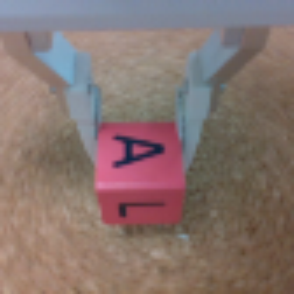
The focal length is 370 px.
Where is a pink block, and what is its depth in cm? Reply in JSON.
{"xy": [141, 176], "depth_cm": 15.5}
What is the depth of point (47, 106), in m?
0.250
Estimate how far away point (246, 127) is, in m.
0.233
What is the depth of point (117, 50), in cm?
28.6
